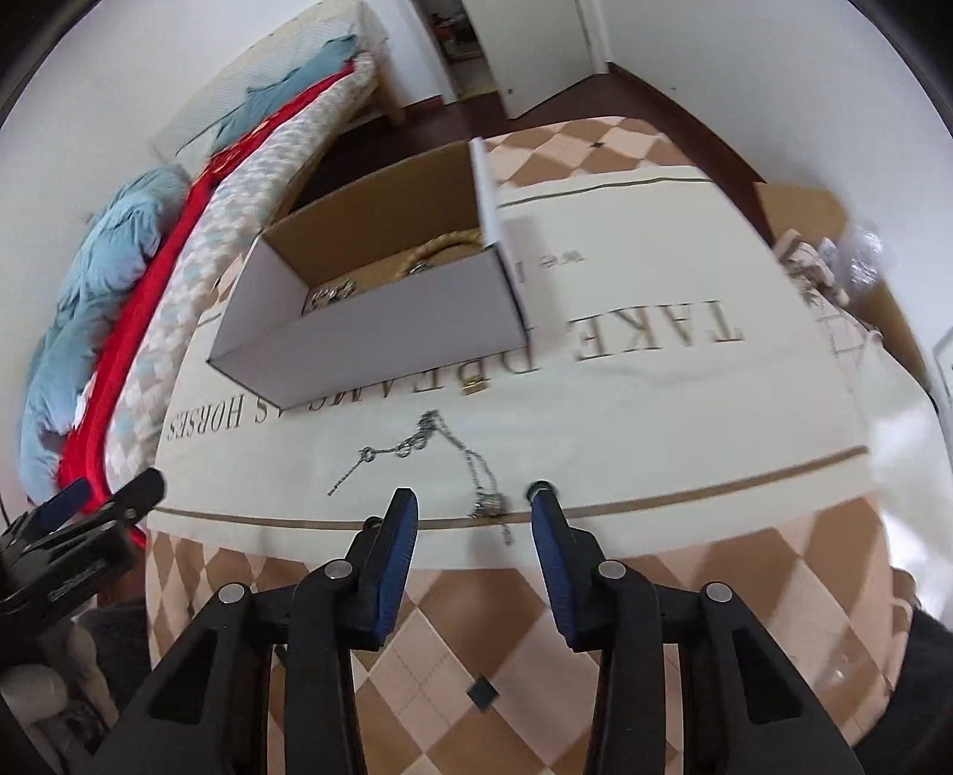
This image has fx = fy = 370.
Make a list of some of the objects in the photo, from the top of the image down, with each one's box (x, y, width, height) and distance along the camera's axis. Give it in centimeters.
1. brown cardboard box: [208, 140, 318, 269], 16.1 cm
2. white fabric: [150, 167, 721, 401], 15.8 cm
3. silver jewelry: [303, 280, 54, 33], 27.2 cm
4. silver chain necklace: [328, 410, 185, 135], 16.6 cm

